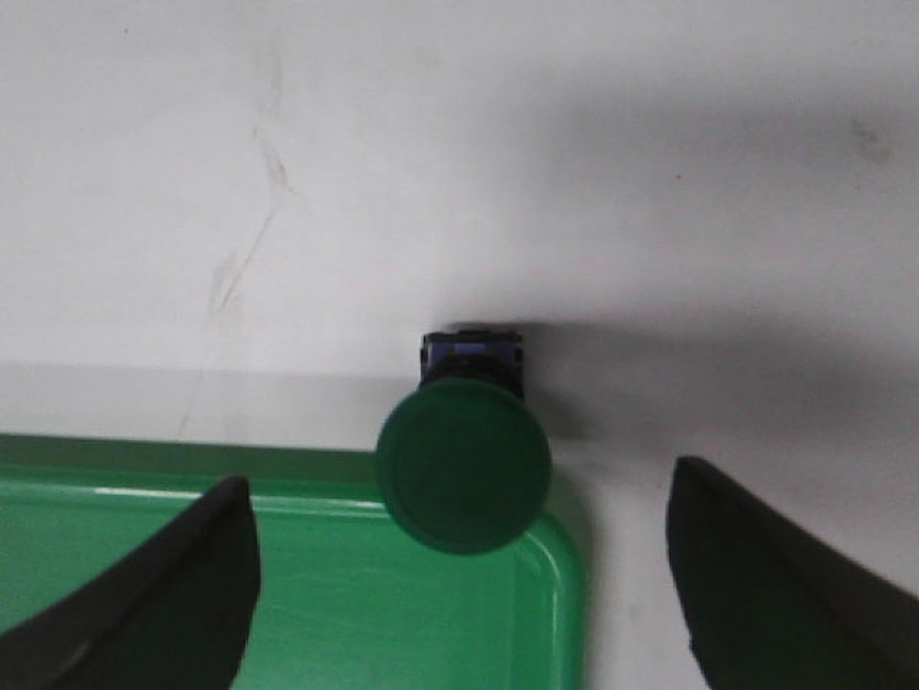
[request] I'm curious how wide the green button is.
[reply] approx. 3.9 cm
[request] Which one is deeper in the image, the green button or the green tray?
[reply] the green tray
